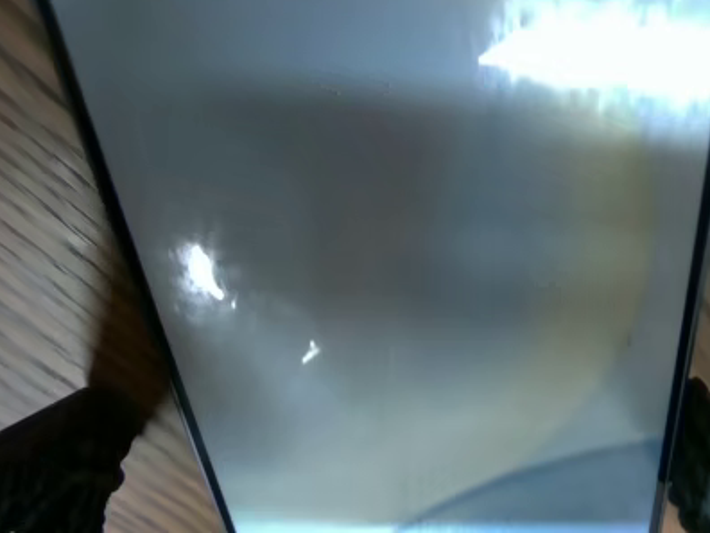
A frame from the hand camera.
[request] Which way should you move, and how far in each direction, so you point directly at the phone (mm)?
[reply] right by 1, then up by 55
